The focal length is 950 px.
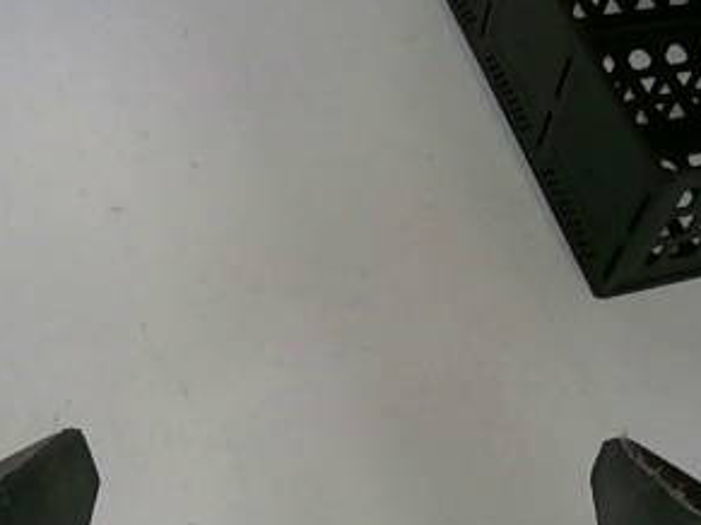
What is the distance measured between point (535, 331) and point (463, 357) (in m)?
0.04

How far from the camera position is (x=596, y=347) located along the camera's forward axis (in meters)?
0.43

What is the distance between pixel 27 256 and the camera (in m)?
0.44

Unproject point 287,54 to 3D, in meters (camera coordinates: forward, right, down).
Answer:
(0.529, -0.034, -0.112)

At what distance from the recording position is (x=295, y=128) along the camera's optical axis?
0.50m

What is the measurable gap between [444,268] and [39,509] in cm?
33.8

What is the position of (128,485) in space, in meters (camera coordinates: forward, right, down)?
(0.376, -0.089, 0.090)

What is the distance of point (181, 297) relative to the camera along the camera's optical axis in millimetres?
432

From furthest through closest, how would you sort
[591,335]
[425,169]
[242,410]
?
[425,169], [591,335], [242,410]

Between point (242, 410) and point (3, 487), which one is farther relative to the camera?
point (242, 410)

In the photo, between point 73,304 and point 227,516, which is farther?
point 73,304

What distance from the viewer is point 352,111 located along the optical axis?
1.666 feet

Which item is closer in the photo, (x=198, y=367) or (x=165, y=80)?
(x=198, y=367)

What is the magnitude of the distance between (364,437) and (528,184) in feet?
0.56

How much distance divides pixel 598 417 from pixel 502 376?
1.82 inches

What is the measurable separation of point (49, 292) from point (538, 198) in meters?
0.24

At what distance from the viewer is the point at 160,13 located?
21.24 inches

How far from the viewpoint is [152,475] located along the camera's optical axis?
380 millimetres

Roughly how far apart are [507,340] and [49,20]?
0.996 feet

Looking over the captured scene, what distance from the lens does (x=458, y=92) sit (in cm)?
52.3

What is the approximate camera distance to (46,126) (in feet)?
1.59

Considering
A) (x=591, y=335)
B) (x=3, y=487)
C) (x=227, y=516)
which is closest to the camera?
(x=3, y=487)

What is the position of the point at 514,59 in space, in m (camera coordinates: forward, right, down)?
(0.493, 0.084, -0.104)
